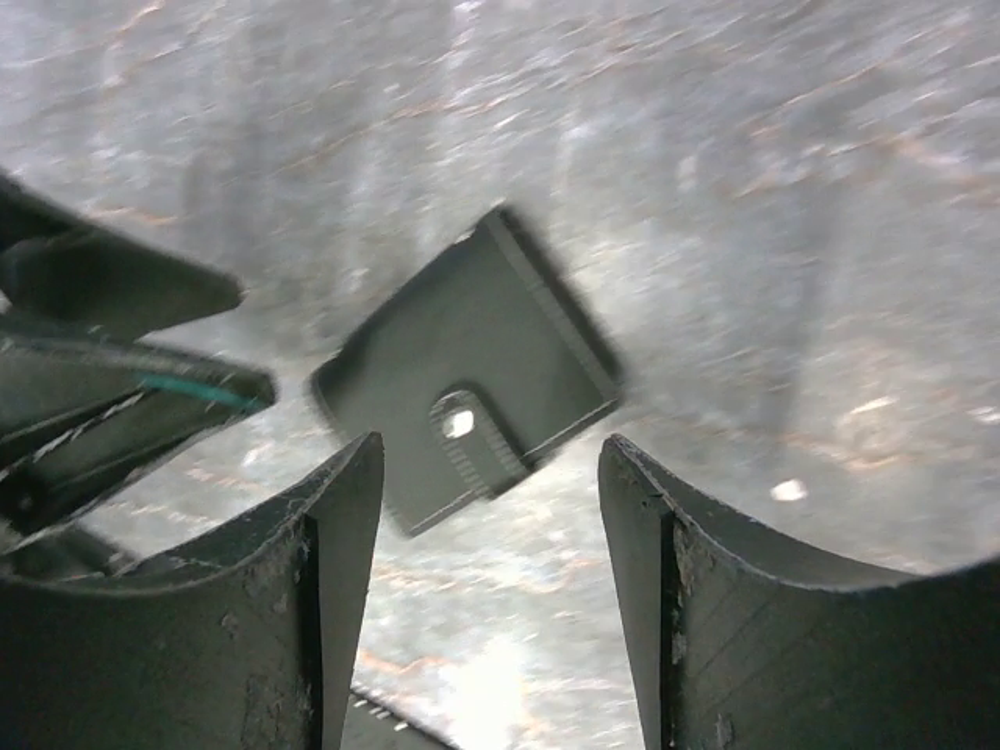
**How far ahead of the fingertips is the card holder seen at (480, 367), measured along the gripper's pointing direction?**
0.06 meters

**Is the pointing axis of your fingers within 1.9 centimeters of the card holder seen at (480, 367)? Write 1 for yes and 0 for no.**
0

